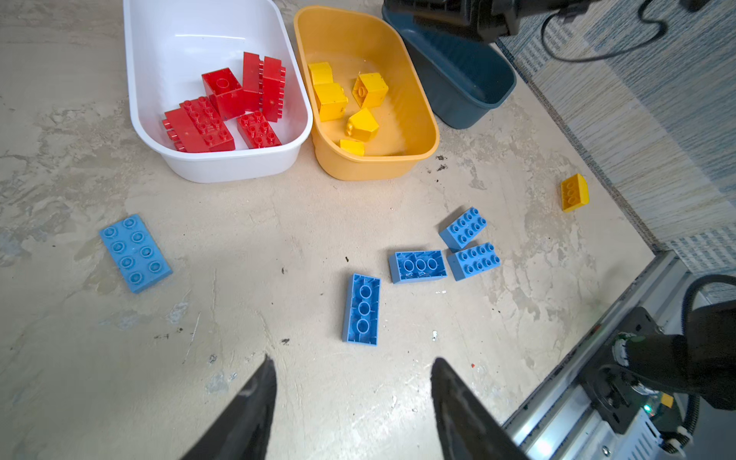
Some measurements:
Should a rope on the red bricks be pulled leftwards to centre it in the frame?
no
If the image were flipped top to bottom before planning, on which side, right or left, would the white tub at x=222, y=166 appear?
left
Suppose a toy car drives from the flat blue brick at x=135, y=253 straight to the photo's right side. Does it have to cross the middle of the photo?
yes
